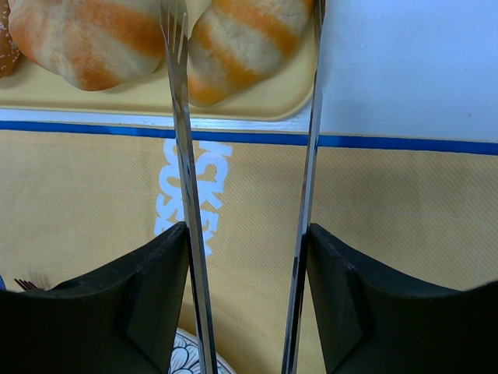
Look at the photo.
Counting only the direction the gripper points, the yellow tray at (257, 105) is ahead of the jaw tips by 4.1 inches.
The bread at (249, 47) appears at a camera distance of 7.0 inches.
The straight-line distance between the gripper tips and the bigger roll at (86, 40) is 5.9 inches.
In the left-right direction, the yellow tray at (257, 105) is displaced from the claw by 0.3 inches to the right.
